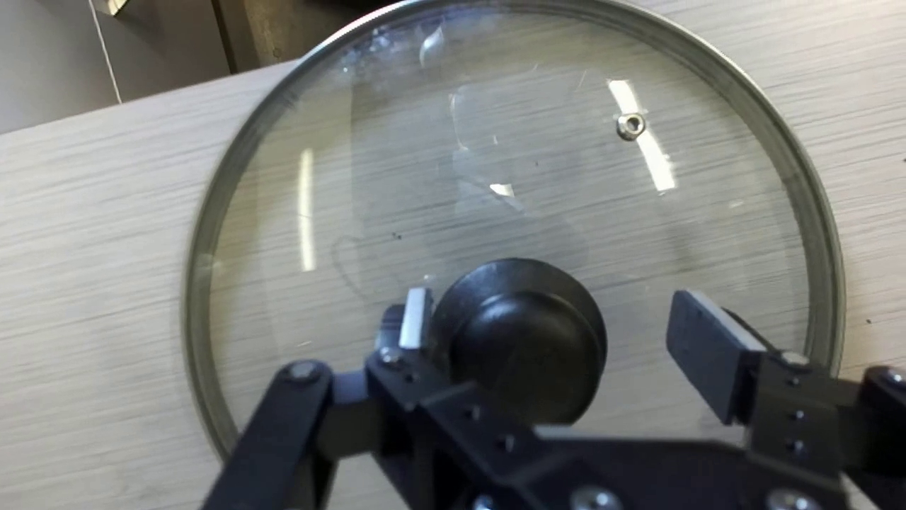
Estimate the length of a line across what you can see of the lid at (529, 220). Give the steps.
Physical size ≈ 24.6 cm
Opposite edges: (196, 230), (828, 212)
Apparent size = √((828 − 196)² + (230 − 212)²) = 632 px
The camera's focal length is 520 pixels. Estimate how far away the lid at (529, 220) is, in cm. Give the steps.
Distance = focal length × physical size ÷ apparent size = 520 × 24.6 ÷ 632 = 20.2 cm
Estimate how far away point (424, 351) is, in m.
0.13
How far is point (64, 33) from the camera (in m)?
0.58
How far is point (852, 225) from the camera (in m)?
0.21
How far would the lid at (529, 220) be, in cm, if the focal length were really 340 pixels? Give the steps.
Distance = focal length × physical size ÷ apparent size = 340 × 24.6 ÷ 632 = 13.2 cm
